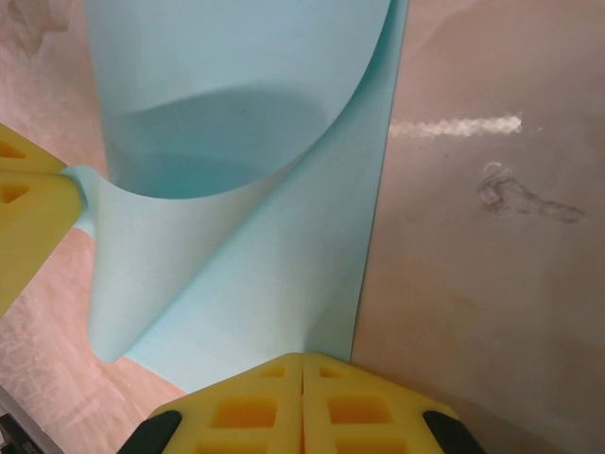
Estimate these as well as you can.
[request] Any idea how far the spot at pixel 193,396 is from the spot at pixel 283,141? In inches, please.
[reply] 2.1
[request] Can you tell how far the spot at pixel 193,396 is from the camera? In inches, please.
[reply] 2.7
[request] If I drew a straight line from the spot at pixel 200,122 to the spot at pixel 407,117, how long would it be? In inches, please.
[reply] 2.0
